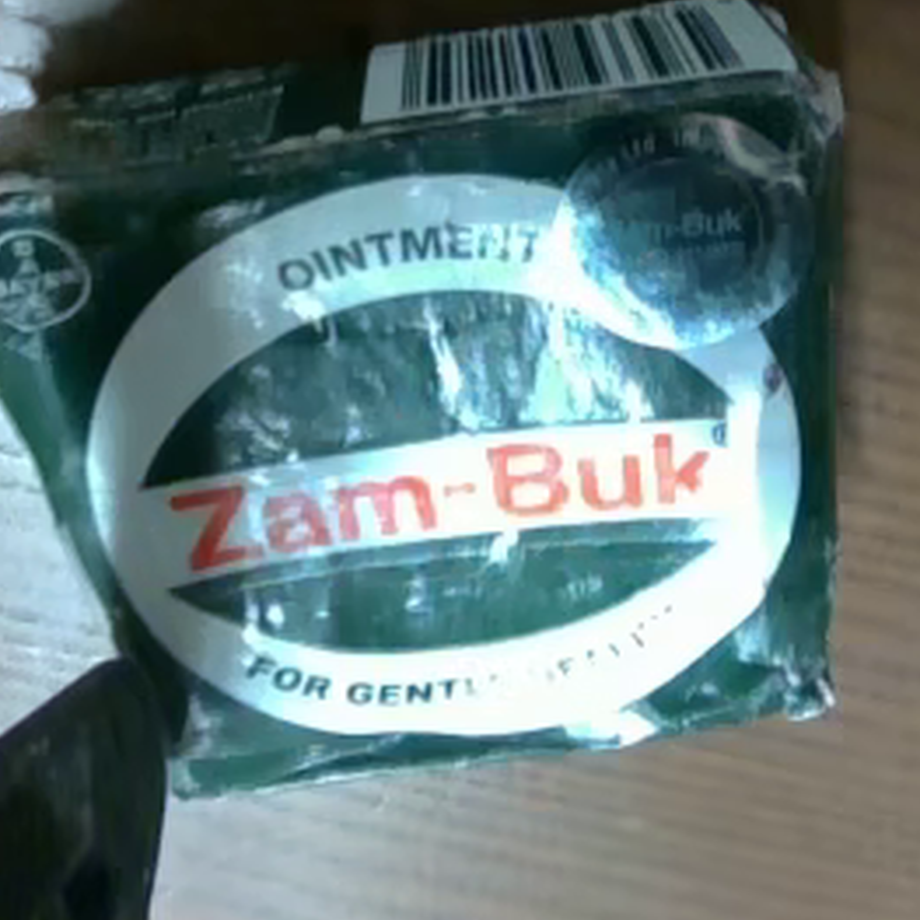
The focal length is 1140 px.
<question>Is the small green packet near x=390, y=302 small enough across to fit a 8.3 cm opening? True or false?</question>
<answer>true</answer>
